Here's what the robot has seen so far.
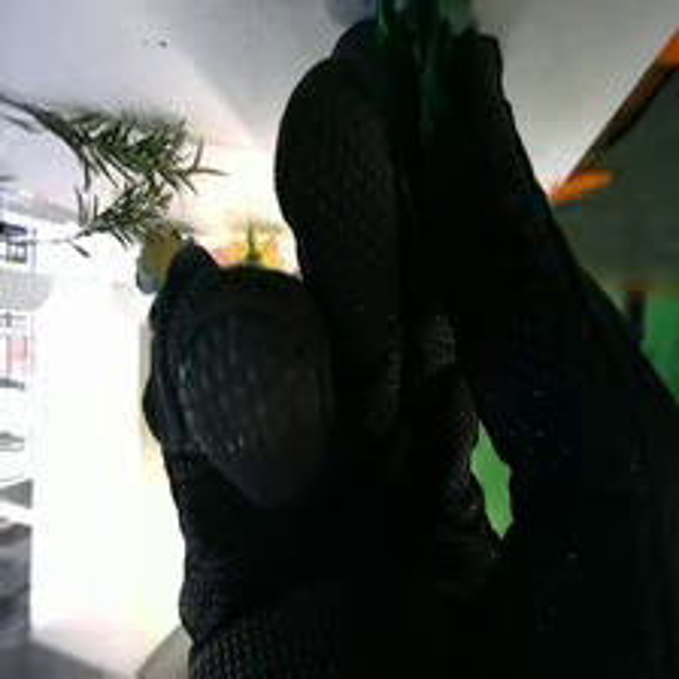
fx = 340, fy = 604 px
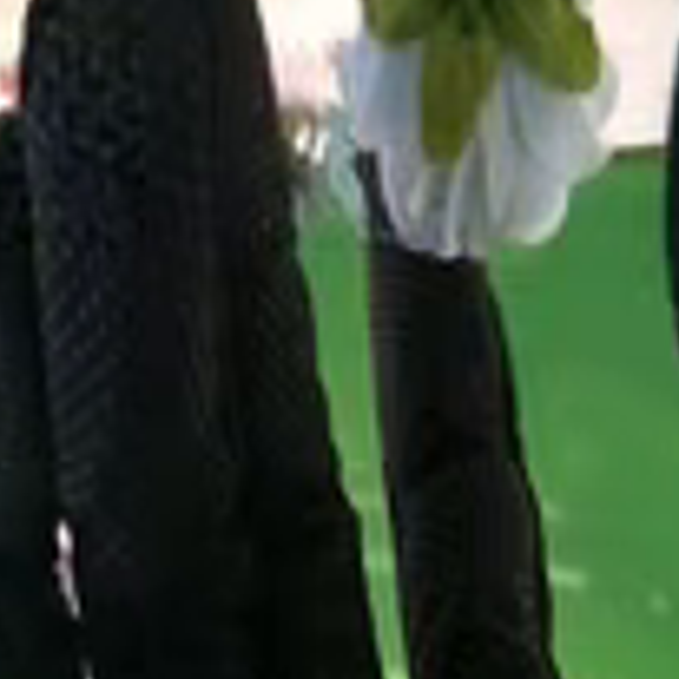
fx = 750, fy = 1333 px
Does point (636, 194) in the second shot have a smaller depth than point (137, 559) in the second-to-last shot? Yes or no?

Yes

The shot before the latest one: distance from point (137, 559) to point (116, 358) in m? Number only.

0.90

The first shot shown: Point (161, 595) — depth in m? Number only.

2.90

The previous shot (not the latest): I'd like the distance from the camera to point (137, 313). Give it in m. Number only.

2.66

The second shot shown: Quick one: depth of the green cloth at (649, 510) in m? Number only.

1.26

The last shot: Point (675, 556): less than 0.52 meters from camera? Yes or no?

No

